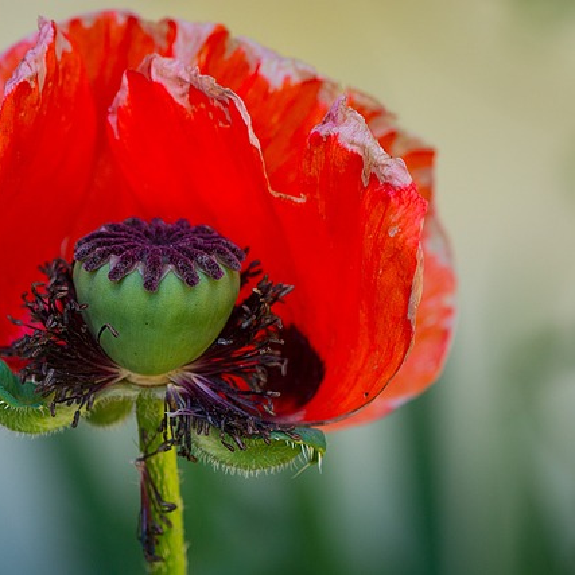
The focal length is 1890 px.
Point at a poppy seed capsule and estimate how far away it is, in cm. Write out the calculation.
Pixel: (156, 291)
Edges: (78, 300), (239, 283)
Size in the image = √((239 − 78)² + (300 − 283)²) = 162 px
Real size ≈ 2.3 cm
Depth = focal length × real size / size in the image = 1890 × 2.3 / 162 = 26.8 cm
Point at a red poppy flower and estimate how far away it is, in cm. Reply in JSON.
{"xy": [197, 170], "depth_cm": 28.9}
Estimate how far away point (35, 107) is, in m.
0.279
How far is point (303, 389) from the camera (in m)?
0.292
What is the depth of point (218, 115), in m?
0.276
